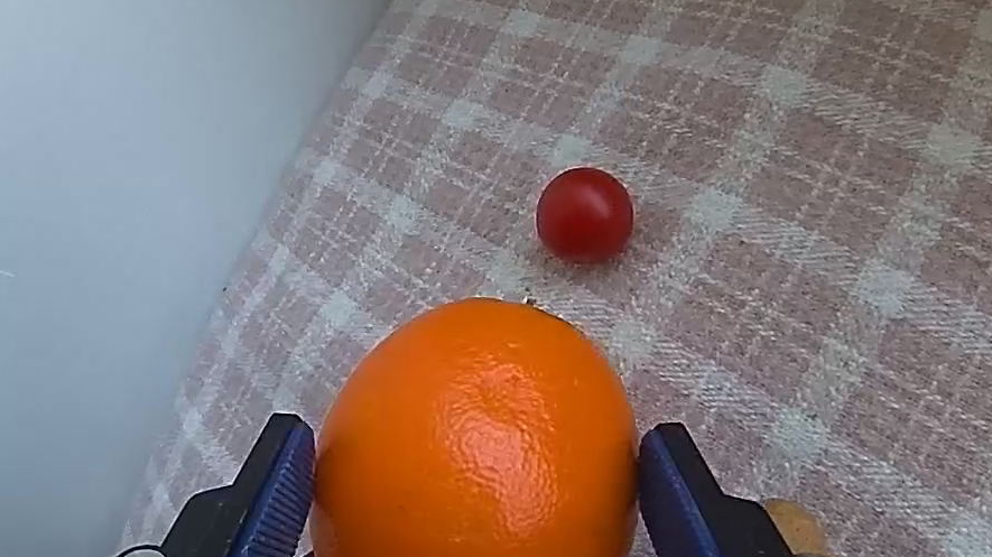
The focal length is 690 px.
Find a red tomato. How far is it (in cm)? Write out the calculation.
Pixel: (586, 211)
Opposite edges: (536, 215), (632, 215)
Span in pixels = 632 - 536 = 96 px
Physical span: about 2.5 cm
Depth = focal length * physical span / span in pixels = 690 * 2.5 / 96 = 18.0 cm
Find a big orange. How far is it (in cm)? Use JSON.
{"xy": [474, 458], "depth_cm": 10.9}
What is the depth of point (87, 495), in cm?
28.8
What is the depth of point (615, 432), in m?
0.120
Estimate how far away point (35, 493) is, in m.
0.268
